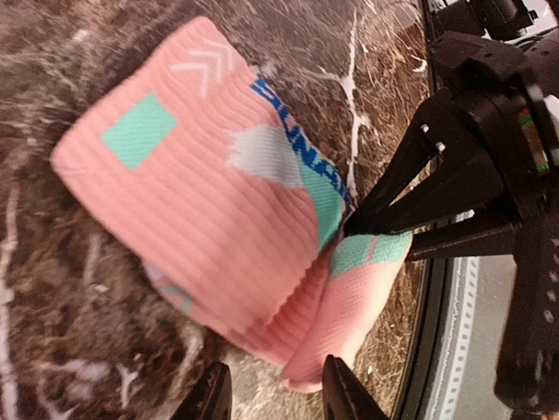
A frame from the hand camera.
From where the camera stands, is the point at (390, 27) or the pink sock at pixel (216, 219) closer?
pink sock at pixel (216, 219)

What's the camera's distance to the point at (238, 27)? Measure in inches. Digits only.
5.8

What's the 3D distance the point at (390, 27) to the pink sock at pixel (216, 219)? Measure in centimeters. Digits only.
28.6

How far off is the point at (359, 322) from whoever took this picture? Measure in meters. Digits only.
0.112

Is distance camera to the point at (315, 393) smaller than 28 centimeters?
Yes.

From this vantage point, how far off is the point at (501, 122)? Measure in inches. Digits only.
2.9

